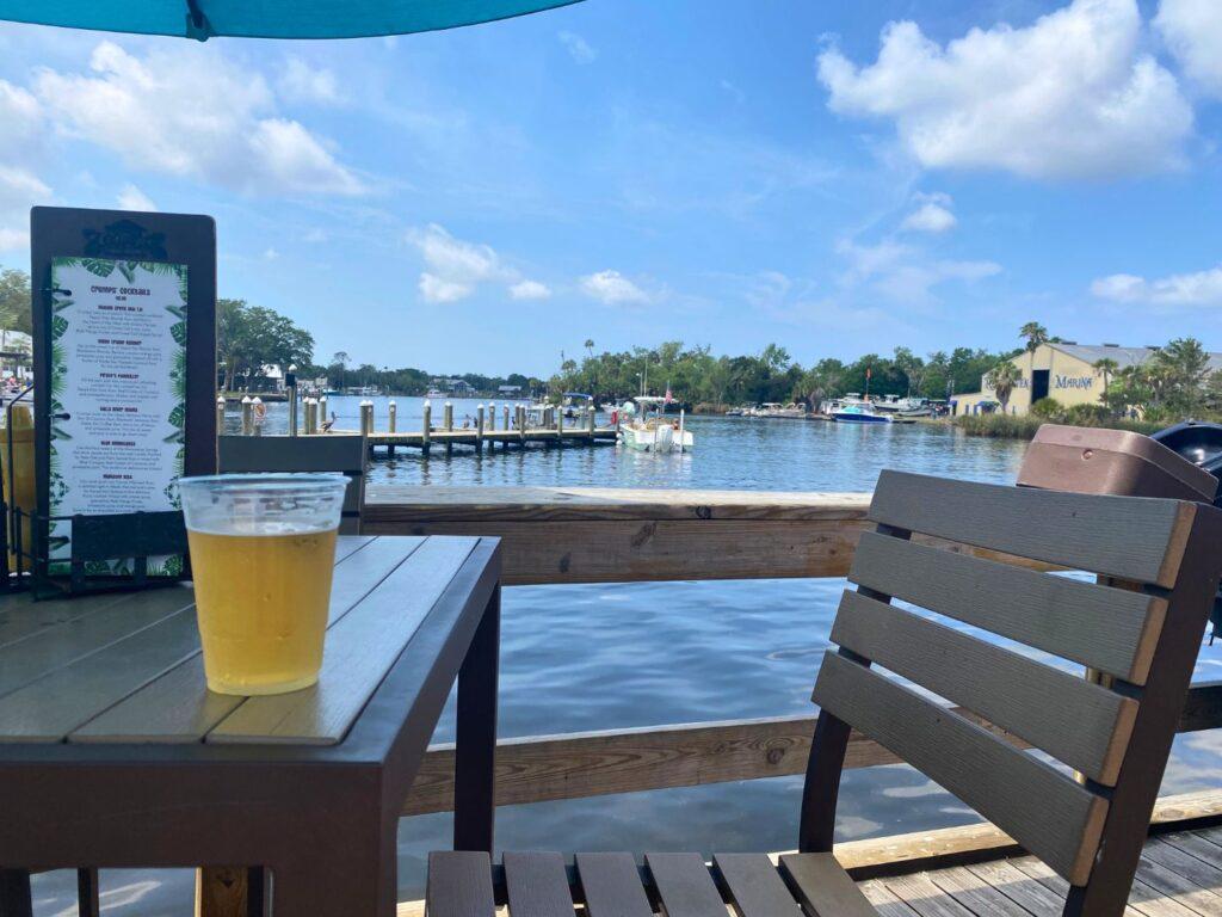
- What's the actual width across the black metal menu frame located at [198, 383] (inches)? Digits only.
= 6.0
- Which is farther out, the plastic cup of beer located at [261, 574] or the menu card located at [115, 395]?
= menu card
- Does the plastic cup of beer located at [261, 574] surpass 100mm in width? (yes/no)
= no
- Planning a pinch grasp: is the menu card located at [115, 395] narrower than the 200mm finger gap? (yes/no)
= yes
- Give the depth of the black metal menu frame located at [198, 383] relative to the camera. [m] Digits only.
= 1.031
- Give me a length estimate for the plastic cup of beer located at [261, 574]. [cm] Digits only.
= 13.1
